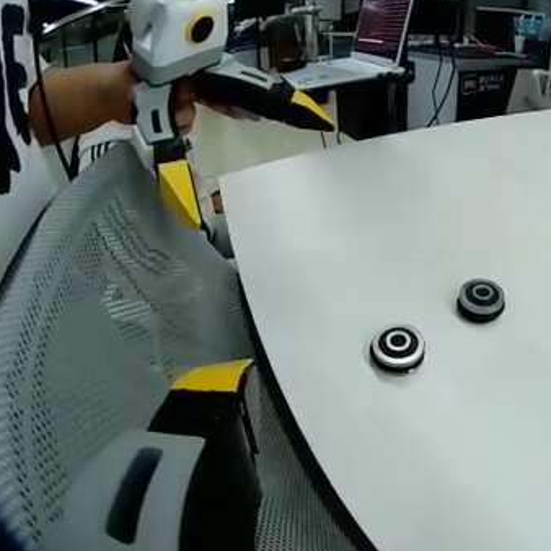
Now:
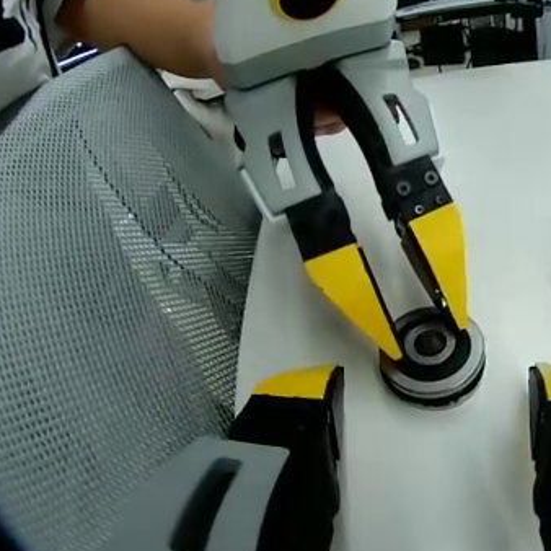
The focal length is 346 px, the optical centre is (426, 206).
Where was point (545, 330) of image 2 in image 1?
[449, 329]
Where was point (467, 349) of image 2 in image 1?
[416, 342]
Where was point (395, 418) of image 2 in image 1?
[388, 384]
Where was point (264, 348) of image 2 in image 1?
[293, 368]
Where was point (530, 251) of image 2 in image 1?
[431, 289]
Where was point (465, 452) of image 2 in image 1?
[429, 391]
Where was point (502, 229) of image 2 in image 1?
[411, 277]
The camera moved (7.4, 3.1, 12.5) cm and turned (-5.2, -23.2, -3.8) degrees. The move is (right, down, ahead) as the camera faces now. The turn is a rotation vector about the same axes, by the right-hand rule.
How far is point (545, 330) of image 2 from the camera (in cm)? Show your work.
In image 1: (449, 329)
Lens distortion: too large to triangulate
Depth ≈ 14.3 cm
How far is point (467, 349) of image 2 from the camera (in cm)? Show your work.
In image 1: (416, 342)
Lens distortion: too large to triangulate
Depth ≈ 12.3 cm
